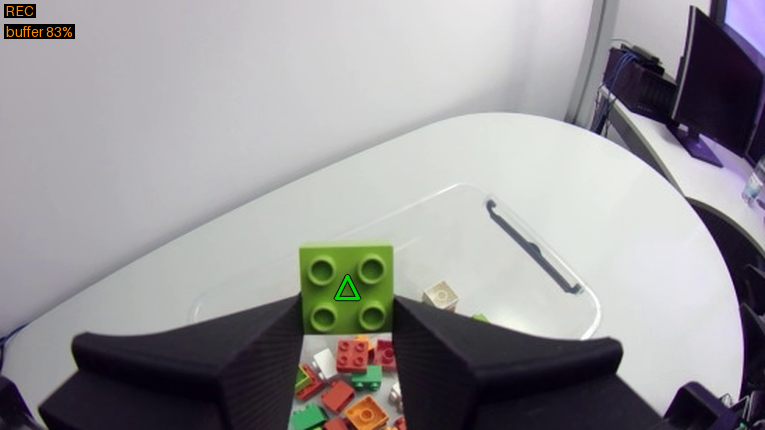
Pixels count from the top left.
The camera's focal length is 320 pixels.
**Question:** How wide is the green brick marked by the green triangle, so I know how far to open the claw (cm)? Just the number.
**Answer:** 3.1

